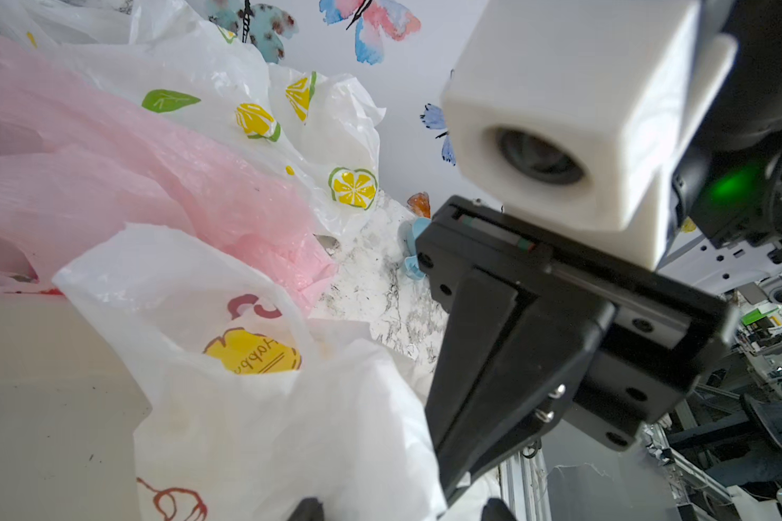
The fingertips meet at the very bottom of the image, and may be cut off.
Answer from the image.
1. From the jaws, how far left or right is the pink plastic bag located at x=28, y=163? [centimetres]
17.1 cm to the left
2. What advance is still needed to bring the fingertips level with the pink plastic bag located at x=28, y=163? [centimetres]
11.4 cm
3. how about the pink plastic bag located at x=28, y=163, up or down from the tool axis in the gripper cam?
up
